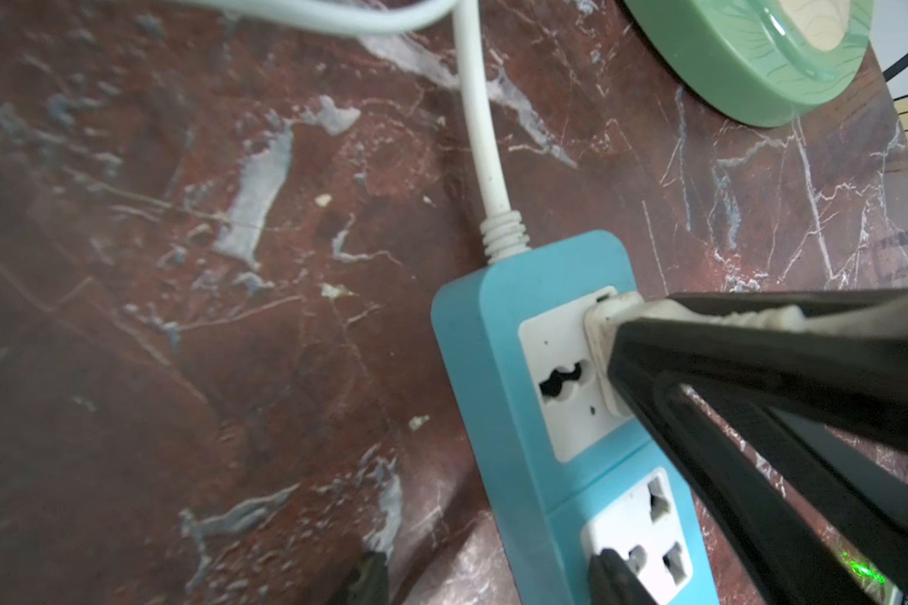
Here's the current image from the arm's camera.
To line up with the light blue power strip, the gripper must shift right.
